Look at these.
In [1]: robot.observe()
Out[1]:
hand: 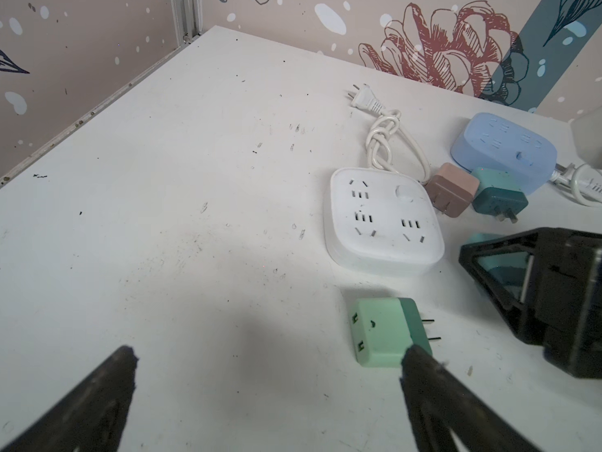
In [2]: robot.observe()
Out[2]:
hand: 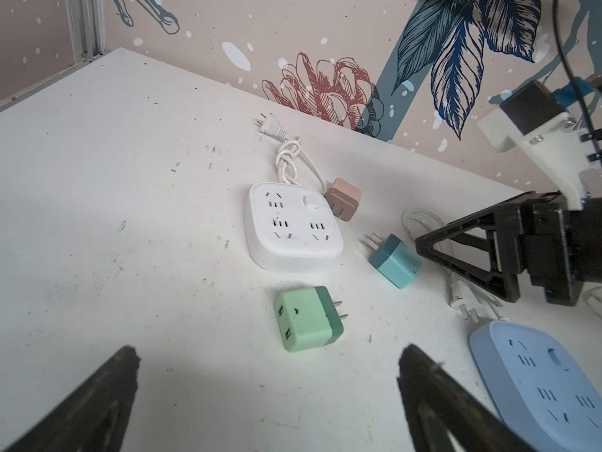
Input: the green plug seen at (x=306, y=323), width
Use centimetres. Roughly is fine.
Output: 5 cm
